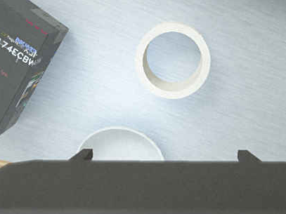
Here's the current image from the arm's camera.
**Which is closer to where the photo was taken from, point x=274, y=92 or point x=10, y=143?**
point x=274, y=92

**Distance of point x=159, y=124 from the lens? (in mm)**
about 453 millimeters

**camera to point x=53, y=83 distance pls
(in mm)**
about 453 millimeters

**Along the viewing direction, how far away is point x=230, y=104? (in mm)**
about 428 millimeters

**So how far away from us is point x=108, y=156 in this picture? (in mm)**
about 478 millimeters

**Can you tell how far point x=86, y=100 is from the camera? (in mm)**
about 455 millimeters

